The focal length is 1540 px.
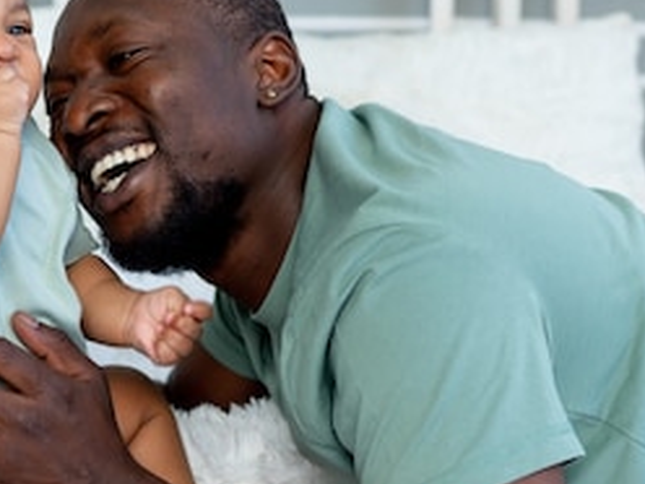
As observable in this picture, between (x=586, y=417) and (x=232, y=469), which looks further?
(x=232, y=469)

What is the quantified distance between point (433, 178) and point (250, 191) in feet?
0.62

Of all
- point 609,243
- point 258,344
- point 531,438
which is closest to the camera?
point 531,438

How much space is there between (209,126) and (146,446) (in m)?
0.27

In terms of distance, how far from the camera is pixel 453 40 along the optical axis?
94.1 inches

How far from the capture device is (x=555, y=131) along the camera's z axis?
234 cm

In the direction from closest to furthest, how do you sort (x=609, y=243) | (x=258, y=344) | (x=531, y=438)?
(x=531, y=438), (x=609, y=243), (x=258, y=344)

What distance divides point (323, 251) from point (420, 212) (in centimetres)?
8

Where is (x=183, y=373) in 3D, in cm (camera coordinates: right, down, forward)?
(-14, 13, 150)

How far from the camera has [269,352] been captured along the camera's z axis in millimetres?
1313

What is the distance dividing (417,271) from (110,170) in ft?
0.93

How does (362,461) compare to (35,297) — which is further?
(35,297)

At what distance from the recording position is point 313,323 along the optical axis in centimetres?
106

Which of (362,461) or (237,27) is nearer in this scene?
(362,461)

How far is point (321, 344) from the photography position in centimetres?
105

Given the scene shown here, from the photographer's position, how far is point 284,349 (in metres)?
1.10

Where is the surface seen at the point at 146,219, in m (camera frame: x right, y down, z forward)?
(-0.13, -0.02, 1.16)

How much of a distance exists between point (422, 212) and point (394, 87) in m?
1.29

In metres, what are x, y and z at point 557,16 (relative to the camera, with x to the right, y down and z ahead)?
(0.41, -0.39, 2.68)

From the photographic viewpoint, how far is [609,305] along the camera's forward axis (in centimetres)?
109

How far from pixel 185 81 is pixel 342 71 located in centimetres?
117

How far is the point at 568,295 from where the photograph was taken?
107cm

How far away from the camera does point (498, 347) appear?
0.97m
